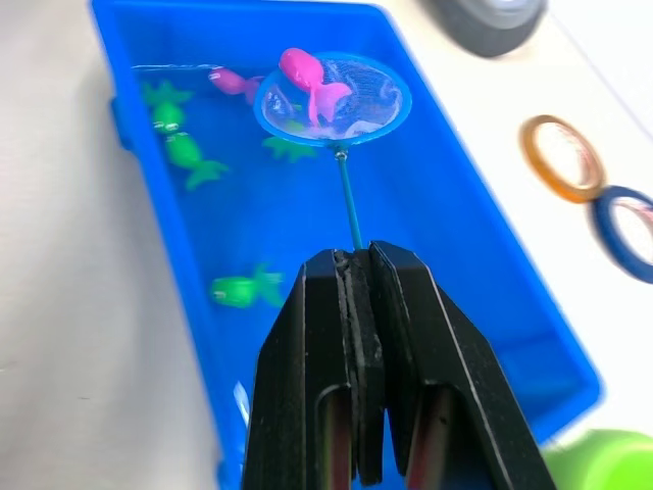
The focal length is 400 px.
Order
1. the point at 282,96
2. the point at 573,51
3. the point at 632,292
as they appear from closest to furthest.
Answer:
the point at 282,96 → the point at 632,292 → the point at 573,51

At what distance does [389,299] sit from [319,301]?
0.012m

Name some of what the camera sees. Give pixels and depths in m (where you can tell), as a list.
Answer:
- pink fish (307, 77): 0.197 m
- net (359, 97)

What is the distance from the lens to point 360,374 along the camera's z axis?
0.061m

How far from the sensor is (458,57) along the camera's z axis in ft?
1.452

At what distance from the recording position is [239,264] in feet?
0.744

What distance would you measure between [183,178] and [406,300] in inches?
8.10

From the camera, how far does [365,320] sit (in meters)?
0.069

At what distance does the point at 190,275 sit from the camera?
170 millimetres

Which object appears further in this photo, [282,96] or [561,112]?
[561,112]

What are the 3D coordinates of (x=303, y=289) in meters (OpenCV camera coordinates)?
(-0.004, 0.008, 0.070)

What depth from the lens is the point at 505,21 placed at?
1.438ft

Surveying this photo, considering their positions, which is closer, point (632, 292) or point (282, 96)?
point (282, 96)

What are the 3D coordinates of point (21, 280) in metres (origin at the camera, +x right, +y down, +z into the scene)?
(-0.165, 0.021, 0.214)

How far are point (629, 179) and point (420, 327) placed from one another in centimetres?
51.6

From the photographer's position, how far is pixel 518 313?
0.768 feet

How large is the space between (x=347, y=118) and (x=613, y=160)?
0.418 meters

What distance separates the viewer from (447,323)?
0.063m
